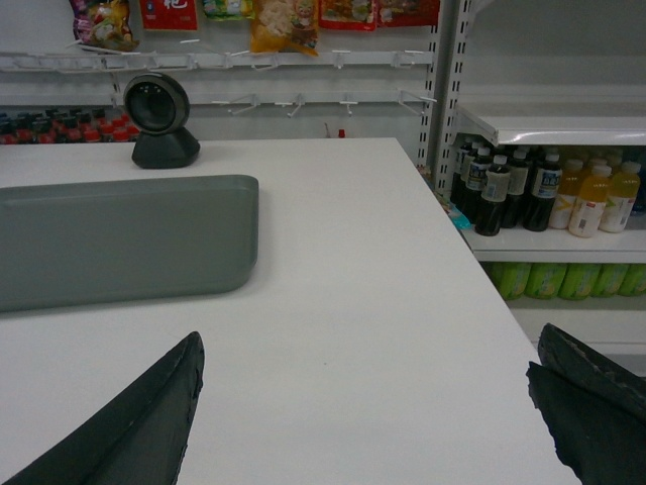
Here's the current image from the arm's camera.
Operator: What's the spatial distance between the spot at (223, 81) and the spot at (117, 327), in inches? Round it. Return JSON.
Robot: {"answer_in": 39}
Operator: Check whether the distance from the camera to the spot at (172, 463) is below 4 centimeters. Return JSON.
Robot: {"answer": false}
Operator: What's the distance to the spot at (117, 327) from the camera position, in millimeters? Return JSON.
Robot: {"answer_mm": 314}
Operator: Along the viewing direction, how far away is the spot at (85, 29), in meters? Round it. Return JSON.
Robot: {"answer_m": 1.03}
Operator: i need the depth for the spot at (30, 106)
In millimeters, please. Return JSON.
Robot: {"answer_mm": 1166}
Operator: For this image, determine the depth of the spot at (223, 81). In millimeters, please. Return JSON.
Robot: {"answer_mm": 1134}
